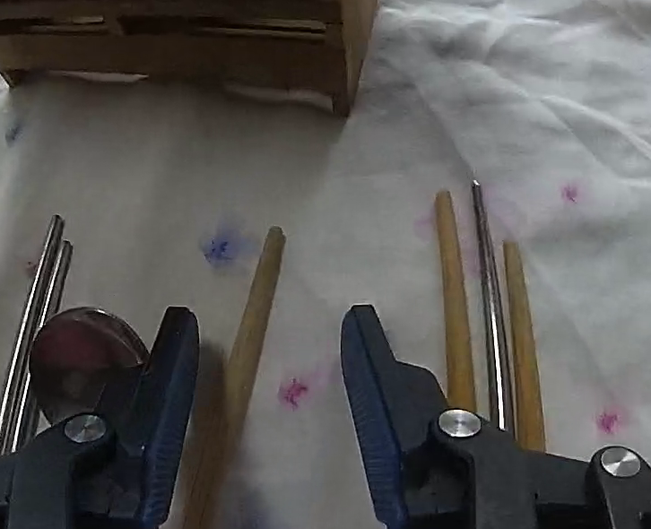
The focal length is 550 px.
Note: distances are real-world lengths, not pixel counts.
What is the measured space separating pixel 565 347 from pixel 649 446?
0.034 meters

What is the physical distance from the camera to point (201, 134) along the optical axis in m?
0.163

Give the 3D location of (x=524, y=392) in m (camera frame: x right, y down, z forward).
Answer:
(0.046, 0.031, 0.121)

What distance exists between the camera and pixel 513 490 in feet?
0.227

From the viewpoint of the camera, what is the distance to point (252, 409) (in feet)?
0.413

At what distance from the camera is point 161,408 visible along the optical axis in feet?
0.285

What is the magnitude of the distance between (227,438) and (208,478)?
10mm

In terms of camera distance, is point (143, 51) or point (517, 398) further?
point (143, 51)

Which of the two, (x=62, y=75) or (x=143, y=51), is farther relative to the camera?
(x=62, y=75)

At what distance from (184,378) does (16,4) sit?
13.7cm

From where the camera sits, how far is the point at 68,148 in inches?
6.51

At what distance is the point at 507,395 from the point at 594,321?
0.030 meters

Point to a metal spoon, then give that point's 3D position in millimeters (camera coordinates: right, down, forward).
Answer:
[83, 356], at (-54, 22, 117)

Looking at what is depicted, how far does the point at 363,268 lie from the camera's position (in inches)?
5.52

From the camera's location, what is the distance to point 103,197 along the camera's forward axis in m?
0.155

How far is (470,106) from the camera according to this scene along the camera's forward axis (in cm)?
16.0

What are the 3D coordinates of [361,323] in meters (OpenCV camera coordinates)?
(0.008, 0.012, 0.115)

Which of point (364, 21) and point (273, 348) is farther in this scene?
point (364, 21)
